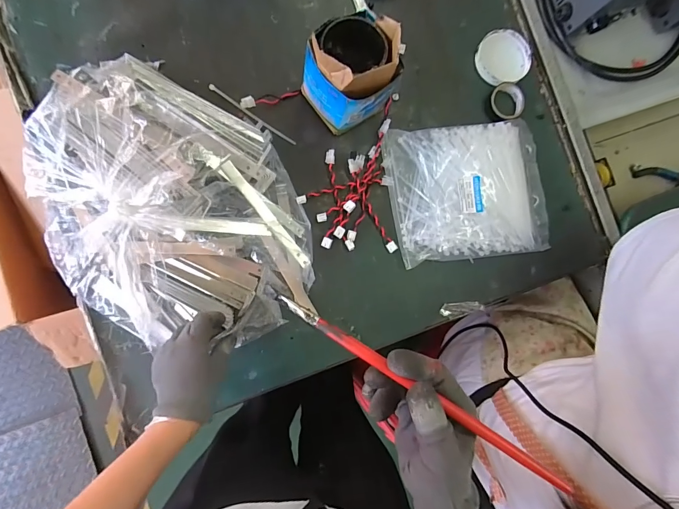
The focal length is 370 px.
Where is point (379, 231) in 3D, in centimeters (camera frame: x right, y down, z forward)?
(6.0, -3.5, 54.8)

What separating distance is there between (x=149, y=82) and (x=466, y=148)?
1.461 ft

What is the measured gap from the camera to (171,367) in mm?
399

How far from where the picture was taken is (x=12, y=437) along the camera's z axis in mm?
1173

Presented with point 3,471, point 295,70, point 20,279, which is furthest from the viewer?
point 3,471

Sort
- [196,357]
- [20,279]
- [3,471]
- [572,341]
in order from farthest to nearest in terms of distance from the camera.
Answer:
1. [3,471]
2. [20,279]
3. [572,341]
4. [196,357]

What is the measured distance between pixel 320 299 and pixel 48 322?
0.810m

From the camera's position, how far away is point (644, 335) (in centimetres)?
37.6

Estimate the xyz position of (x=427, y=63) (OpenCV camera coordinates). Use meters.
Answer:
(0.142, -0.307, 0.587)

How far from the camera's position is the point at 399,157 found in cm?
55.5

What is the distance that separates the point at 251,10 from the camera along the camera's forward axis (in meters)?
0.550

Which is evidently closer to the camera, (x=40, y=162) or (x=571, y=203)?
(x=40, y=162)

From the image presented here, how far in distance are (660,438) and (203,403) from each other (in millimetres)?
439

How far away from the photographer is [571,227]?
59.4 cm

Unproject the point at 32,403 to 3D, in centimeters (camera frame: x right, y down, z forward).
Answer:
(-99.1, 47.9, 117.8)

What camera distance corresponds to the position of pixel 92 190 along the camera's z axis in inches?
16.61

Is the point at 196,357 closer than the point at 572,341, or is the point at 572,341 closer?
the point at 196,357

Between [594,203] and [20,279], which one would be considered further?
[20,279]

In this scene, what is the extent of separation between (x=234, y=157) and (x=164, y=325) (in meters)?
0.238

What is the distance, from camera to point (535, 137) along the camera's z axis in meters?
0.593

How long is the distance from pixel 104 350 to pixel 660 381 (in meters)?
0.638

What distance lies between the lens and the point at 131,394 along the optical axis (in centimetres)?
49.5

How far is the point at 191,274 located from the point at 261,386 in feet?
0.603
